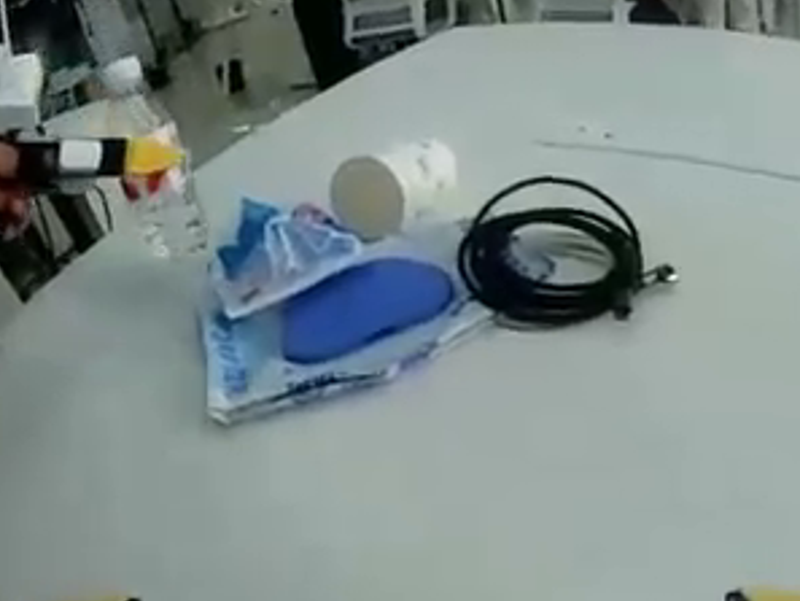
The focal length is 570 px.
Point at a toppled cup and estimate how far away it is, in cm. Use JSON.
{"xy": [391, 187], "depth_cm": 37.7}
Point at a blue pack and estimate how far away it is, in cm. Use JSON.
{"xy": [329, 316], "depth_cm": 34.0}
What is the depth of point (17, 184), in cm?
31.3
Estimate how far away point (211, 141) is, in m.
3.499
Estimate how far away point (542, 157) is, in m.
0.476
